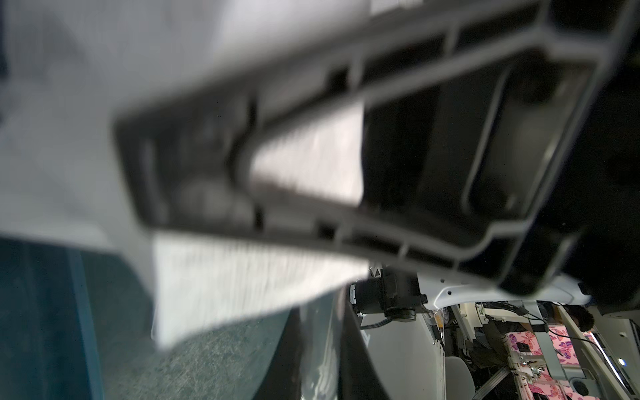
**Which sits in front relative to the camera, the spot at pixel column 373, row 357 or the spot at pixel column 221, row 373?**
The spot at pixel column 221, row 373.

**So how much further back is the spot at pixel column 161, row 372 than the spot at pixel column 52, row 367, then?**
5.0 cm.

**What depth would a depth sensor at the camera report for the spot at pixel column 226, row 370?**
24.4 cm.

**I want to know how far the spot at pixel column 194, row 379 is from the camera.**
21.9 cm.

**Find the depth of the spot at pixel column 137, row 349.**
19.5 cm.

